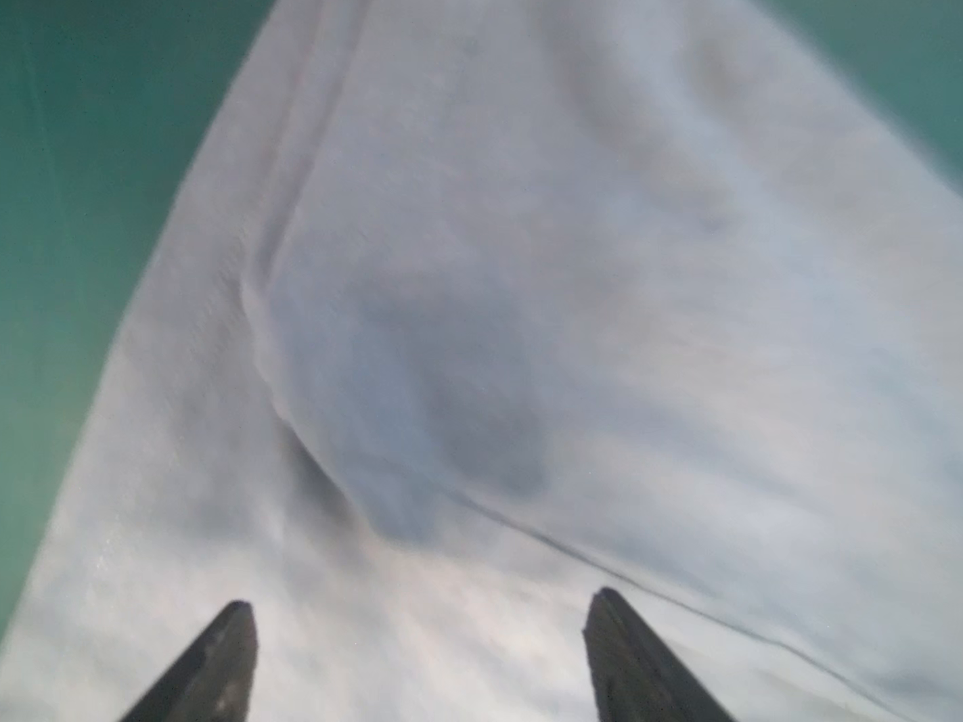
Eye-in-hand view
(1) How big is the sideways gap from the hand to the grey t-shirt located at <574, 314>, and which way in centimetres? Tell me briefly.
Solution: 4.1 centimeters right, more or less.
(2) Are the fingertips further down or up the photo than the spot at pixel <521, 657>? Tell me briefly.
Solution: In the photo, the fingertips appear further up.
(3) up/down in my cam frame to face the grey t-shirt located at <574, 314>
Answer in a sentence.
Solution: Head up to aim at the grey t-shirt located at <574, 314>.
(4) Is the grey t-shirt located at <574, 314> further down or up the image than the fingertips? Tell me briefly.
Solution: The grey t-shirt located at <574, 314> is further up in the image.
